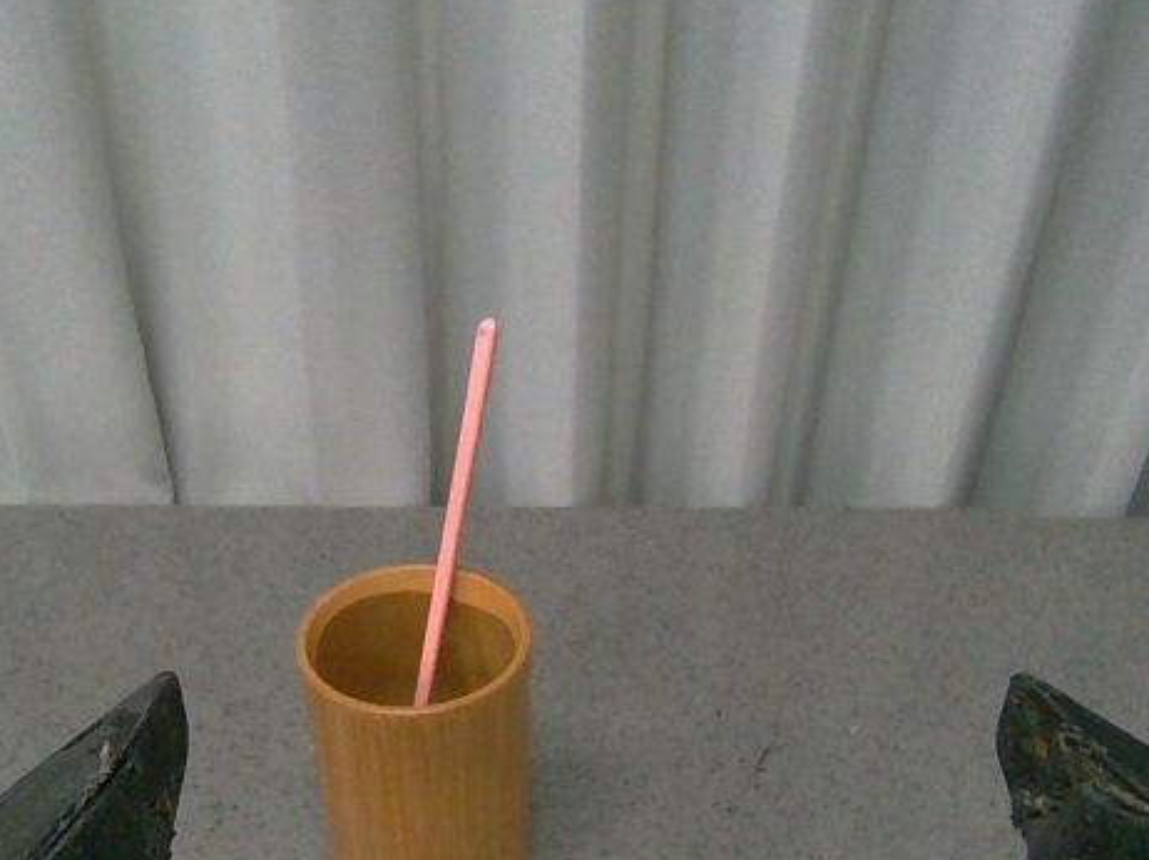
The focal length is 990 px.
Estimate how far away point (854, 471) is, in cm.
69.2
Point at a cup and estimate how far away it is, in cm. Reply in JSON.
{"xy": [424, 784], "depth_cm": 32.9}
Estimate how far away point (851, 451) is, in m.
0.69
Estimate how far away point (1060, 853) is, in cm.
9.0
